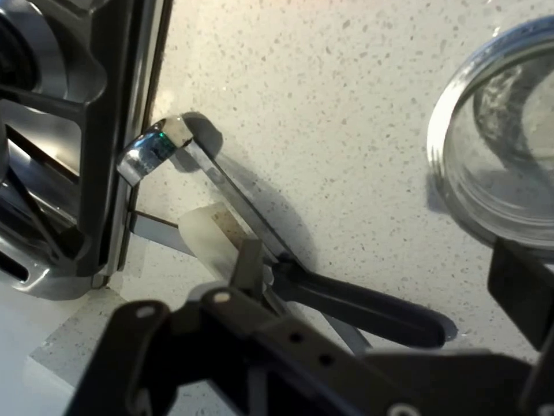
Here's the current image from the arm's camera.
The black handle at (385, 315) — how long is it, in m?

0.131 m

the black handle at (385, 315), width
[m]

0.028 m

